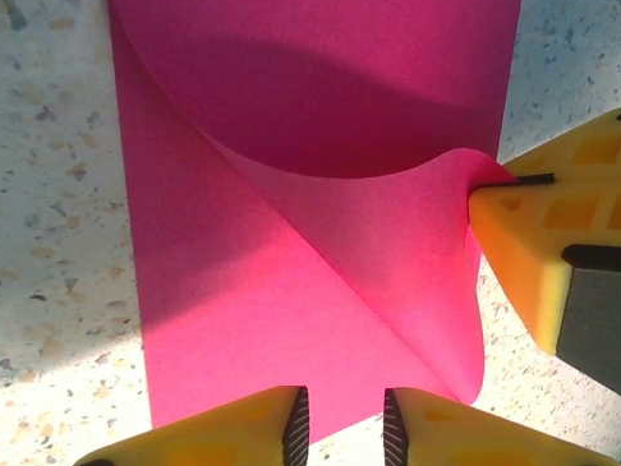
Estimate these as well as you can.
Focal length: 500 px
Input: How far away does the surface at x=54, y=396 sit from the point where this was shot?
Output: 10 cm from the camera.
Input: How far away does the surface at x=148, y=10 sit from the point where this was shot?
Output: 8 cm from the camera.
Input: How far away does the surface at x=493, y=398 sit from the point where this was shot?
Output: 20 cm from the camera.
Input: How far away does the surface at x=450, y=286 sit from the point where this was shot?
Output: 13 cm from the camera.
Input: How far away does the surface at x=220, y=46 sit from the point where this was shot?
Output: 9 cm from the camera.
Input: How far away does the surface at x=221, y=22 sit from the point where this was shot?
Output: 9 cm from the camera.
